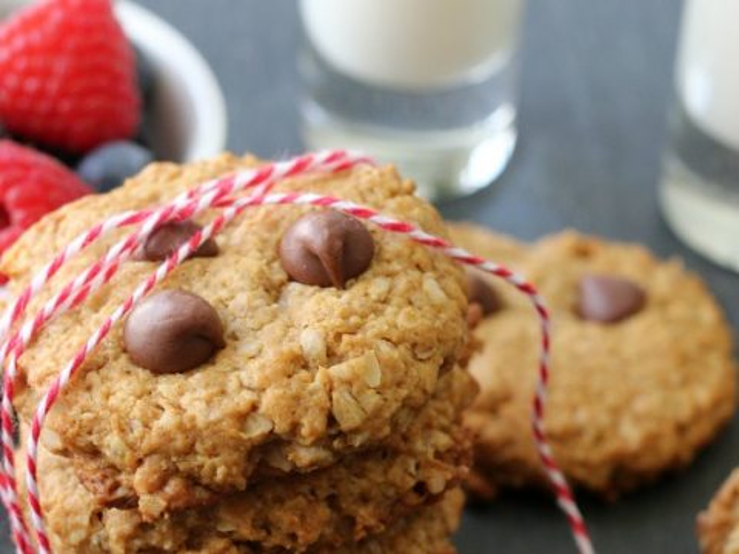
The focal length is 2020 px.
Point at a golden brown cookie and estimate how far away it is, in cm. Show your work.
Position in the image: (598, 363)
Opposite edges: (478, 339), (733, 391)
Apparent size = sqrt((733 - 478)**2 + (391 - 339)**2) = 260 px
Physical size ~ 5.6 cm
Distance = focal length * physical size / apparent size = 2020 * 5.6 / 260 = 43.5 cm
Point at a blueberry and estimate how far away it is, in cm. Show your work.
Position in the image: (113, 163)
Opposite edges: (80, 176), (148, 151)
Apparent size = sqrt((148 - 80)**2 + (176 - 151)**2) = 72 px
Physical size ~ 1.4 cm
Distance = focal length * physical size / apparent size = 2020 * 1.4 / 72 = 39.3 cm
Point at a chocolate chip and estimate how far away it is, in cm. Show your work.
Position in the image: (173, 333)
Opposite edges: (123, 339), (222, 325)
Apparent size = sqrt((222 - 123)**2 + (339 - 325)**2) = 100 px
Physical size ~ 1.6 cm
Distance = focal length * physical size / apparent size = 2020 * 1.6 / 100 = 32.3 cm
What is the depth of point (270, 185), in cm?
35.3
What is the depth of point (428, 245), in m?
0.34
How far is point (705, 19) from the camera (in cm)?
46.1
